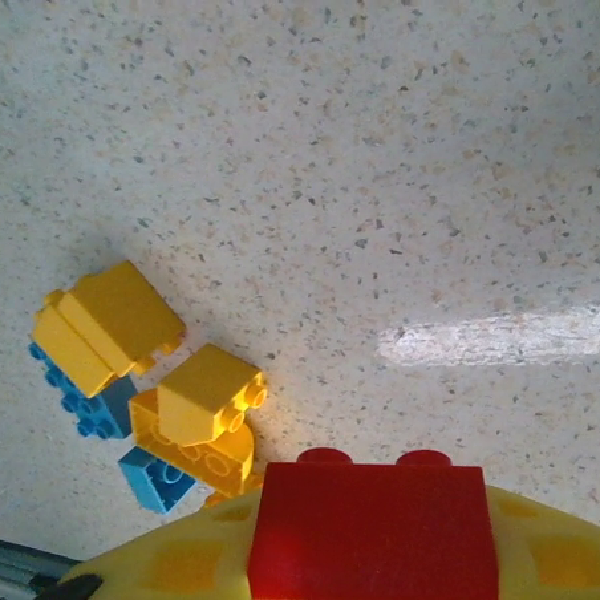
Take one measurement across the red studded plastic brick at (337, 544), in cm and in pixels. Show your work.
True size ≈ 3.2 cm
Edges: (252, 544), (494, 544)
Size in the image = 494 - 252 = 242 px
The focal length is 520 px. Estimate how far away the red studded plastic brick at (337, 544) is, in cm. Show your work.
Distance from the camera = focal length · true size / size in the image = 520 · 3.2 / 242 = 6.9 cm
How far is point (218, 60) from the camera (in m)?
0.159
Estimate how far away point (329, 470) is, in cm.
7.5
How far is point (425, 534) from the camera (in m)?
0.070
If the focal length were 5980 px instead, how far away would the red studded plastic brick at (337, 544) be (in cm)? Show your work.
Distance from the camera = focal length · true size / size in the image = 5980 · 3.2 / 242 = 79.1 cm
